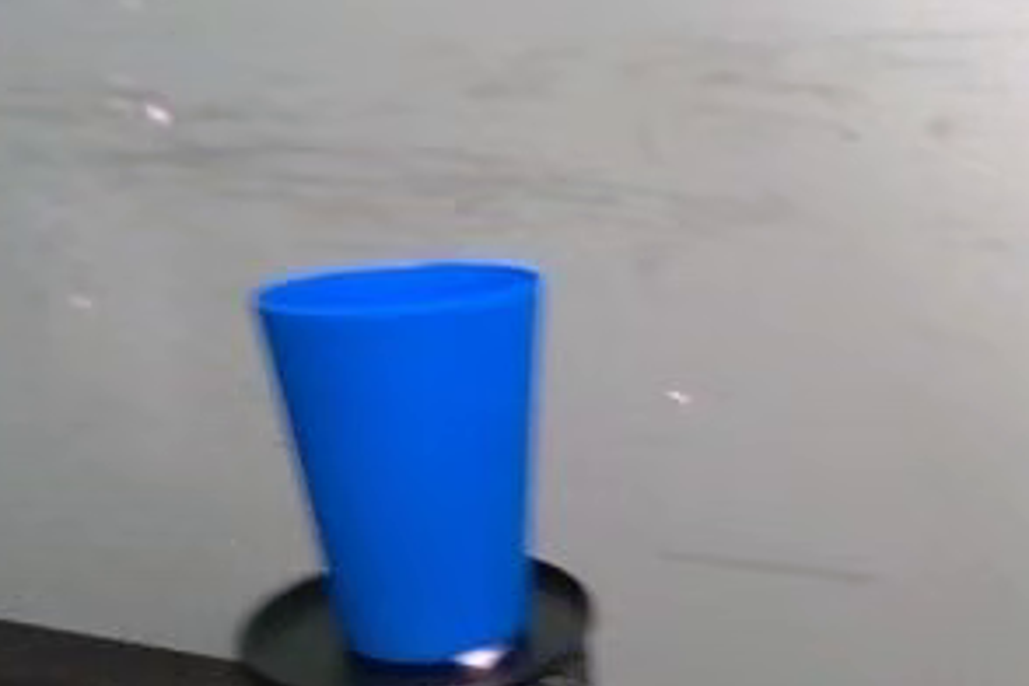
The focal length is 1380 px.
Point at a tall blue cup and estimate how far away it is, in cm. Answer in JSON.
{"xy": [404, 362], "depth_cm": 28.0}
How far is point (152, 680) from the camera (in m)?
0.521
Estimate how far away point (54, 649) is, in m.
0.548
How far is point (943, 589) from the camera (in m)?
0.709
